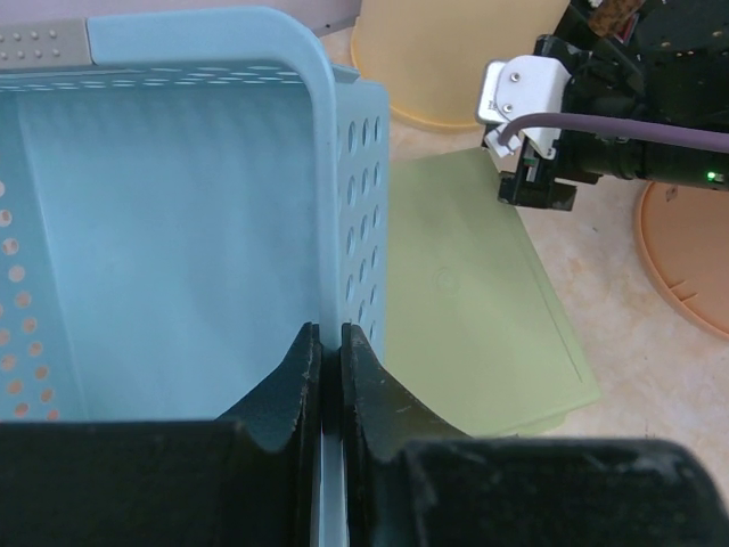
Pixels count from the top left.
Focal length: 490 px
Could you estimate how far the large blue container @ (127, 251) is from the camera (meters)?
It's roughly 0.223 meters from the lens.

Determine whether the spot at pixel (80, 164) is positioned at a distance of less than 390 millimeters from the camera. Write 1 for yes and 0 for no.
1

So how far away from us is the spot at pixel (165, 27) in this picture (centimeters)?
It's 11.4 centimeters away.

